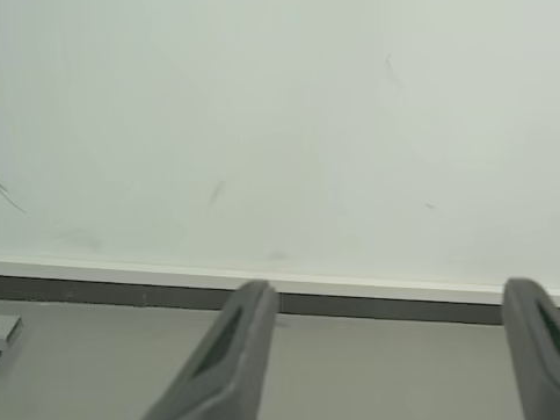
How far is the spot at pixel (487, 164) from where the picture was taken?
a: 27.4 inches
b: 5.9 inches
c: 59.1 inches
d: 12.7 inches
a
In this picture, how far from the camera is the spot at pixel (414, 388)?
a: 51.2 inches
b: 28.1 inches
b
Range to the spot at pixel (412, 400)?
a: 39.8 inches
b: 27.4 inches
b
